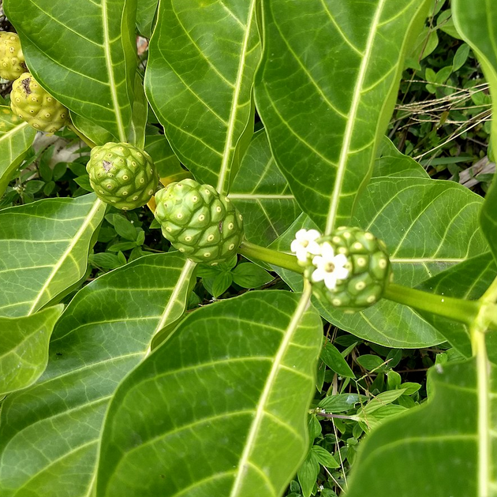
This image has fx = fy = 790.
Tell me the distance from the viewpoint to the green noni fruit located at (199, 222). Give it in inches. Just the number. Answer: 12.0
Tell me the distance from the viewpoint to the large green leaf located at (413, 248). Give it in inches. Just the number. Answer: 14.5
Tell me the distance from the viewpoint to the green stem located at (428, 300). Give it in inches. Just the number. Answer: 11.2
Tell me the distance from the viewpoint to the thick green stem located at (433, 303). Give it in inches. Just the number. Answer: 11.1
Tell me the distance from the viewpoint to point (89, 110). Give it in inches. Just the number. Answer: 14.4
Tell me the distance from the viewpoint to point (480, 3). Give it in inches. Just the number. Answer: 10.0
